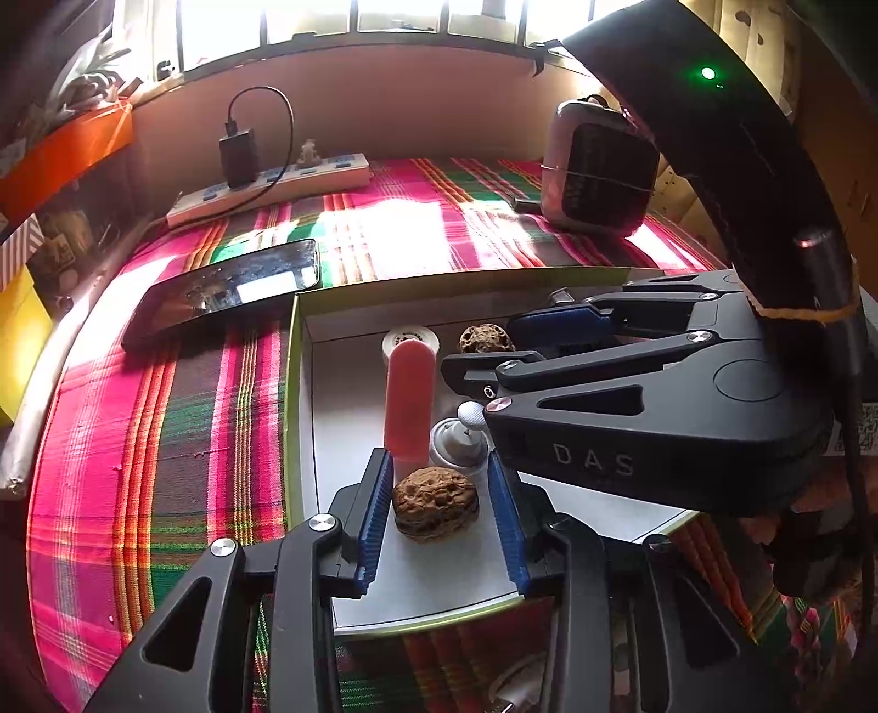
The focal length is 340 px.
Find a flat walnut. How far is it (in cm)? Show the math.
Position in the image: (435, 510)
Opposite edges: (394, 511), (477, 492)
Span in pixels = √((477 - 394)² + (511 - 492)²) = 85 px
Actual span ≈ 2.8 cm
Distance from the camera = focal length · actual span / span in pixels = 340 · 2.8 / 85 = 11.2 cm
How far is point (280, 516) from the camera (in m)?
0.121
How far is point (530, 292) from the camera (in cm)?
18.9
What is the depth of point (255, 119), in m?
0.344
